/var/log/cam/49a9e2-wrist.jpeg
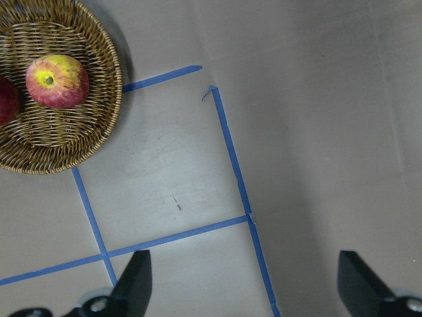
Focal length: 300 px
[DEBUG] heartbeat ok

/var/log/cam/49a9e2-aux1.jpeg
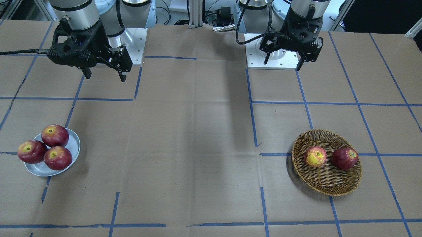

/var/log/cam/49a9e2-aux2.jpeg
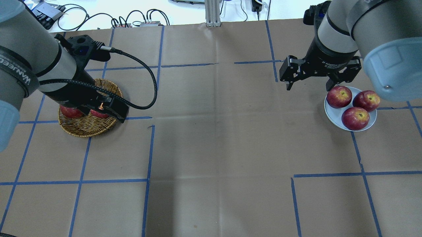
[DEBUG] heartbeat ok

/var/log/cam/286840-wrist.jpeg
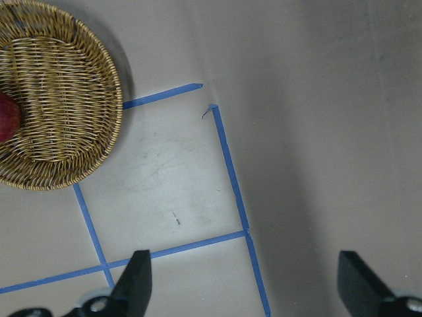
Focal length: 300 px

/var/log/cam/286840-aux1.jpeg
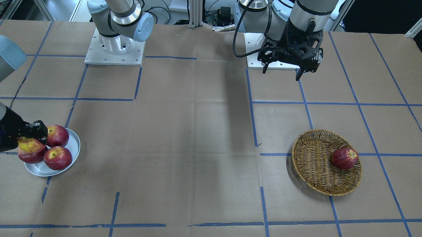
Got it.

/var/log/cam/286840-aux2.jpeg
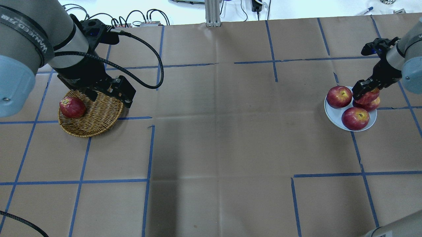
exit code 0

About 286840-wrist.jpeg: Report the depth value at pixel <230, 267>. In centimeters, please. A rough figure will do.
Depth: 49 centimetres.
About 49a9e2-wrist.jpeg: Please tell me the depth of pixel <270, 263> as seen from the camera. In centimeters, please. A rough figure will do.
I'd estimate 48 centimetres.
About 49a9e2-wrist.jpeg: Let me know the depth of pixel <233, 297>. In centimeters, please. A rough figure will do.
I'd estimate 48 centimetres.
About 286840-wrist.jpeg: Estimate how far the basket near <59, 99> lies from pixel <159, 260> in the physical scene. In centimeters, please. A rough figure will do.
Straight line: 28 centimetres.
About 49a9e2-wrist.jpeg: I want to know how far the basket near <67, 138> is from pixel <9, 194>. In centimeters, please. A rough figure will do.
Best guess: 13 centimetres.
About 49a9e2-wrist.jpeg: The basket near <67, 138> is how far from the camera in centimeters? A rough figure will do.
Estimated at 45 centimetres.
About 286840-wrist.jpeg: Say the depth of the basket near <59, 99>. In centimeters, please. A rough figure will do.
It's roughly 43 centimetres from the lens.
